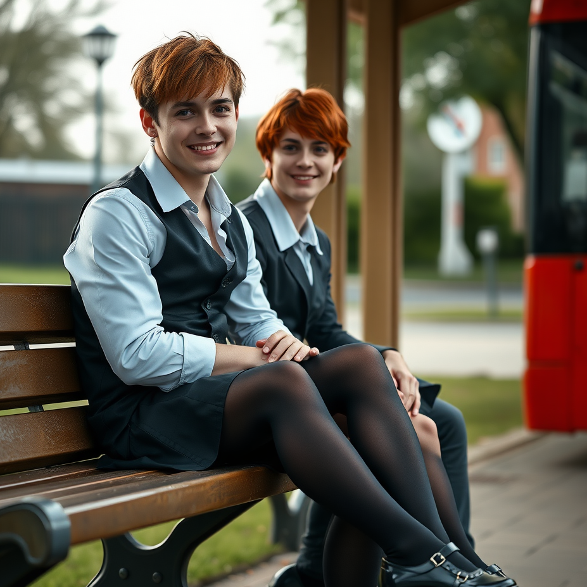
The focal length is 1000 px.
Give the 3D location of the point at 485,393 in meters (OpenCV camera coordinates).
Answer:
(1.95, 1.01, 10.18)

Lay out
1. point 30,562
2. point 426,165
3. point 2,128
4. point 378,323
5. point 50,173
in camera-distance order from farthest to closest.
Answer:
point 426,165
point 50,173
point 2,128
point 378,323
point 30,562

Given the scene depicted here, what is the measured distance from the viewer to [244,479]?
8.00 feet

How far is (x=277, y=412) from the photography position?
7.93 feet

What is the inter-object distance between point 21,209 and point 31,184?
67.3 inches

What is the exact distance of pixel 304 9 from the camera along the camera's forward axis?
4.40 m

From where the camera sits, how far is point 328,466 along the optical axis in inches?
92.2

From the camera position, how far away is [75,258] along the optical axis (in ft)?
8.40

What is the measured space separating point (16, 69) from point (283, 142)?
62.8 feet

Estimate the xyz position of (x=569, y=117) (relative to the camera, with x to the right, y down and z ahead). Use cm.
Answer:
(172, -109, 626)

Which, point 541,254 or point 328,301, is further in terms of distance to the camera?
point 541,254

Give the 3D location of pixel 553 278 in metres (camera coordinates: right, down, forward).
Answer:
(1.58, -0.09, 6.10)

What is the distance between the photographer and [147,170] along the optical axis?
2746 mm

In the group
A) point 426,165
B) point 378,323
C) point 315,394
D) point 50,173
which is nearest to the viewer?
point 315,394

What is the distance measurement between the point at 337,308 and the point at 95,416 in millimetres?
2040

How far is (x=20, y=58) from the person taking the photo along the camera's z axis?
20.9 meters

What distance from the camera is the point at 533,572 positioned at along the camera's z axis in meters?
3.96

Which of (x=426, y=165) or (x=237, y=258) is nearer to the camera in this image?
(x=237, y=258)

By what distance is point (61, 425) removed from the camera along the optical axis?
2.67m

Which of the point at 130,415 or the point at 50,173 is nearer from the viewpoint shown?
the point at 130,415

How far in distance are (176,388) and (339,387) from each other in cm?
43

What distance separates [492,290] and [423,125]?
4.38 meters

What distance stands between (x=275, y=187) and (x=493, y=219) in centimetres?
3982
